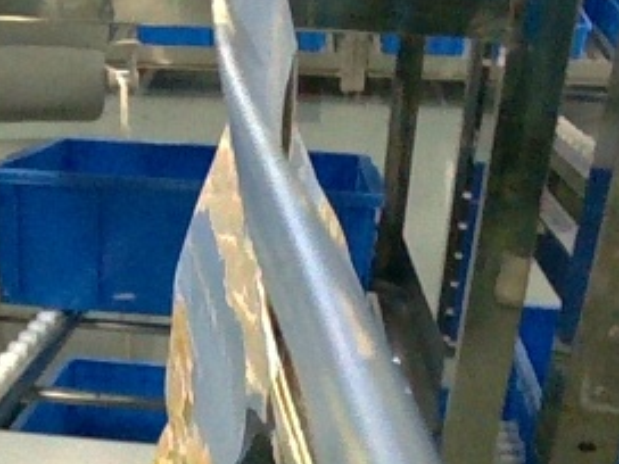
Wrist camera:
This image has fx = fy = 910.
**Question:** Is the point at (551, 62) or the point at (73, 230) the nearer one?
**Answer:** The point at (551, 62) sits closer.

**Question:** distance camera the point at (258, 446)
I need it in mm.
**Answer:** It's about 88 mm away.

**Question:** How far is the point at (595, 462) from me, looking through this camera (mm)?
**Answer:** Approximately 704 mm.

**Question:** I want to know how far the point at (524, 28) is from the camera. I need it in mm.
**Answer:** It's about 539 mm away.

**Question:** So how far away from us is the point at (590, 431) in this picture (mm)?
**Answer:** It's roughly 690 mm from the lens.

